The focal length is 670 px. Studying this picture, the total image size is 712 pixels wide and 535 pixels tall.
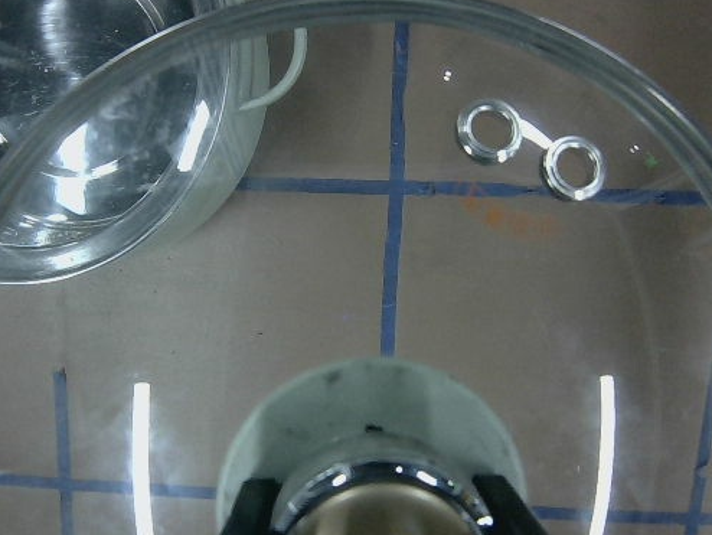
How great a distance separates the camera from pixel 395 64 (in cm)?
45.3

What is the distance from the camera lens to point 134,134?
421 mm

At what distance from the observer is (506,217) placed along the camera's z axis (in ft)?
1.54

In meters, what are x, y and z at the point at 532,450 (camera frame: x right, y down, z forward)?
(0.129, 0.135, 0.499)

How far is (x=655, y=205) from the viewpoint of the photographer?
46.7cm

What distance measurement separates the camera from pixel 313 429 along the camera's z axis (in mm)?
145

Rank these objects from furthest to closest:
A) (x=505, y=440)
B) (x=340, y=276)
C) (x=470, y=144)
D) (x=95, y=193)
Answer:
(x=340, y=276), (x=470, y=144), (x=95, y=193), (x=505, y=440)

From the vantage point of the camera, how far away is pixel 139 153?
1.380 feet

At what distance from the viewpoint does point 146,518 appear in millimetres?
514

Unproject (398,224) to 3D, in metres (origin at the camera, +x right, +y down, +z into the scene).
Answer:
(0.030, -0.030, 0.472)

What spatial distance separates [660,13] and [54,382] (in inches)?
19.59

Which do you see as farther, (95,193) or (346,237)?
(346,237)

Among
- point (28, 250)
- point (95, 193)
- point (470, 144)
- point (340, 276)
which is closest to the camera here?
point (28, 250)

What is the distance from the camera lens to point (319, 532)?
12.0 centimetres

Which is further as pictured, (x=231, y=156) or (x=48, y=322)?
(x=48, y=322)

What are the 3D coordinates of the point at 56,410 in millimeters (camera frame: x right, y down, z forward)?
(-228, 109, 500)

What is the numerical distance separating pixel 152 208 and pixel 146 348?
0.590 feet

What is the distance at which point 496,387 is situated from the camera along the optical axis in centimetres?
49.1

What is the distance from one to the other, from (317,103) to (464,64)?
0.333ft

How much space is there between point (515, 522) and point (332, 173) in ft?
1.17

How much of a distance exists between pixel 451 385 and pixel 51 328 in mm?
421

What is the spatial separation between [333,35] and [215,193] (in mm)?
142
